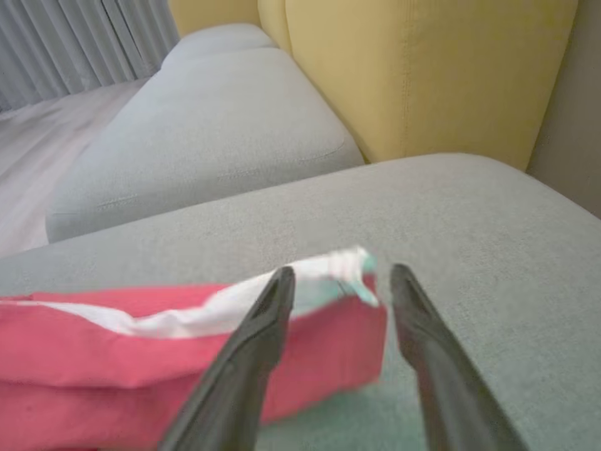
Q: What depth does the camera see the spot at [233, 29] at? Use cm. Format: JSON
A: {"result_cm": 201.5}
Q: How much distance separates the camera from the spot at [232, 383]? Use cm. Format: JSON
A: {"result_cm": 6.9}
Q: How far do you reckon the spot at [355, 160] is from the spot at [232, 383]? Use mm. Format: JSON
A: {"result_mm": 524}
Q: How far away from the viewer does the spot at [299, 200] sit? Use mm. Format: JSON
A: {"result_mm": 350}
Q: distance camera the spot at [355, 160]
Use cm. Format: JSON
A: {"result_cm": 55.7}
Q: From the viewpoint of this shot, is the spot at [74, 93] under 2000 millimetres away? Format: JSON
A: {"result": false}
